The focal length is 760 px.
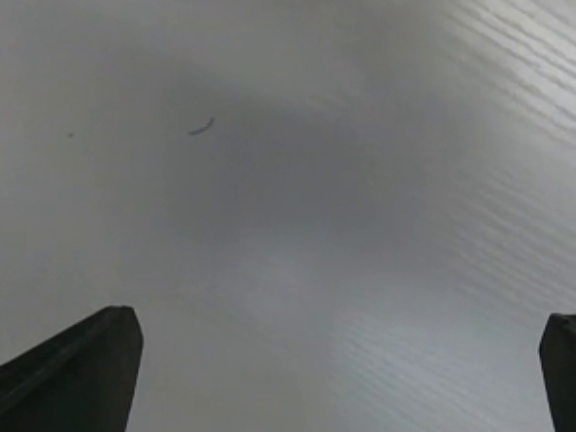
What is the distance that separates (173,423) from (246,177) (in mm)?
110

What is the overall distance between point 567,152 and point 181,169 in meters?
0.14

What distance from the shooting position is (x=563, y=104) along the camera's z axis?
25.7 centimetres

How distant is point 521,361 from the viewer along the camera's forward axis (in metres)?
0.28

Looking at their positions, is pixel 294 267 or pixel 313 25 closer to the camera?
pixel 313 25

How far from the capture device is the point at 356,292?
0.29m

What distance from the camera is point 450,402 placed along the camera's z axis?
0.29 metres

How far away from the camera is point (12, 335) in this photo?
31.7cm

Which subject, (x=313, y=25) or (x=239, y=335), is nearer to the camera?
(x=313, y=25)

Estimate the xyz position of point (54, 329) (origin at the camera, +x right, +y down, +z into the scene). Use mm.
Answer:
(-94, 46, 313)

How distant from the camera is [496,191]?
0.881 ft

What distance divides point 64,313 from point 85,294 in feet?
0.04

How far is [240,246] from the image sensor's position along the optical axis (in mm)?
290

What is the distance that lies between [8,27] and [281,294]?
14.0 centimetres

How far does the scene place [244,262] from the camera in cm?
29.2

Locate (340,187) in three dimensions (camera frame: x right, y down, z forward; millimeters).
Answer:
(20, -11, 278)

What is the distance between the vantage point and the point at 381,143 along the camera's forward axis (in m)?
0.27

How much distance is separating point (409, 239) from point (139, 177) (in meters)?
0.10

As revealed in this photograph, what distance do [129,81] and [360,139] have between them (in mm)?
86

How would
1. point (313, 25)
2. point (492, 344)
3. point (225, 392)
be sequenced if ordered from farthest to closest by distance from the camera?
1. point (225, 392)
2. point (492, 344)
3. point (313, 25)

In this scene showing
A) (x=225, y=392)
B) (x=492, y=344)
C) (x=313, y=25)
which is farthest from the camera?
(x=225, y=392)

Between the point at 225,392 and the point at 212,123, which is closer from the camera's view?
the point at 212,123

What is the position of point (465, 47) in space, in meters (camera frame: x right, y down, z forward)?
(0.061, -0.058, 0.257)
